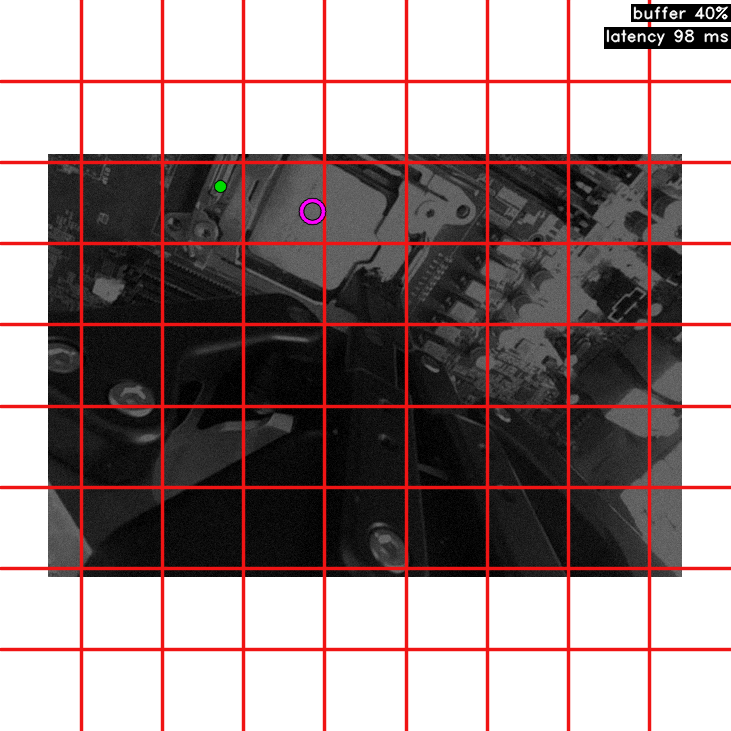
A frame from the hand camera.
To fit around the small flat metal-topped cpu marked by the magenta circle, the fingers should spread 1.7 in.
